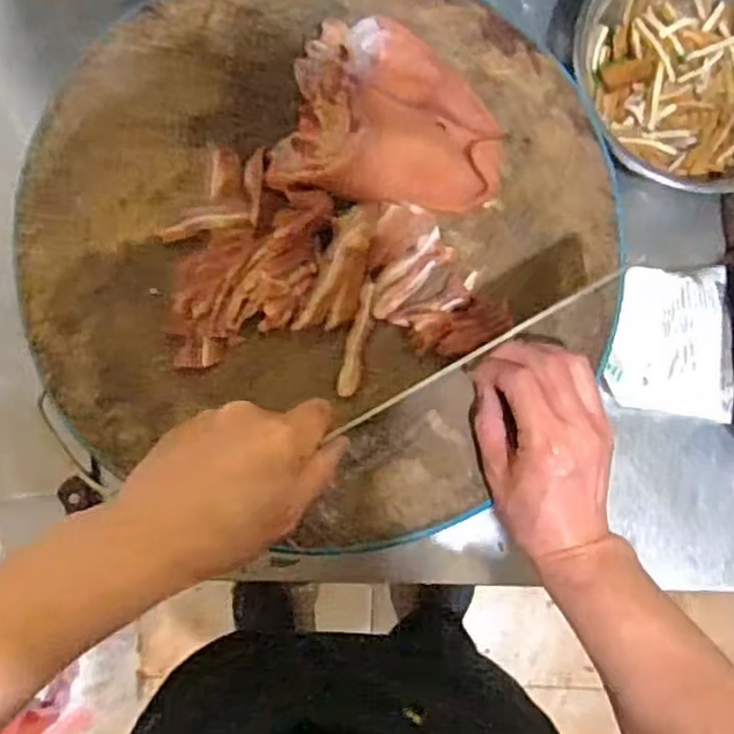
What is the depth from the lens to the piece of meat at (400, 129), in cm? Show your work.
Edge pixels: (270, 154), (503, 154)
True span across the view ≈ 15.6 cm
Span in the image = 503 − 270 = 233 px
Focal length ≈ 770 px
Distance = focal length × true span / span in the image = 770 × 15.6 / 233 = 51.6 cm
